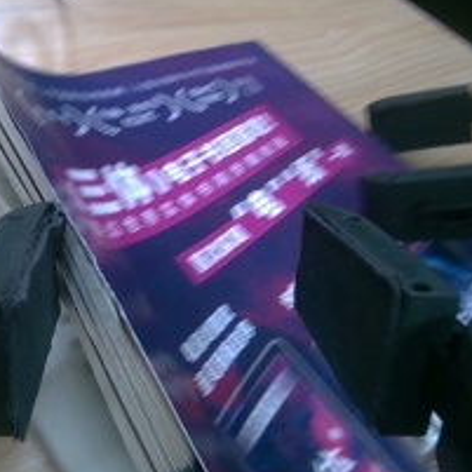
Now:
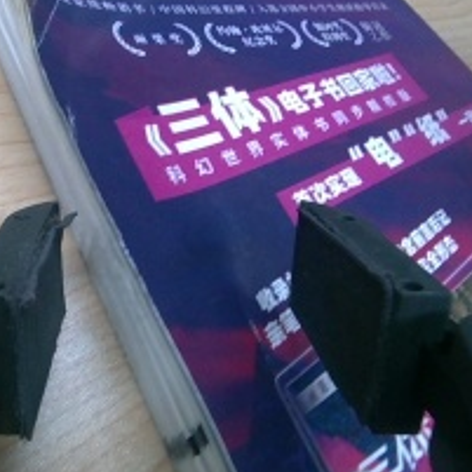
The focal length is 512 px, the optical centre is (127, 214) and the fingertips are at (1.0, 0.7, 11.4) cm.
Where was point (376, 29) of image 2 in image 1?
[249, 82]
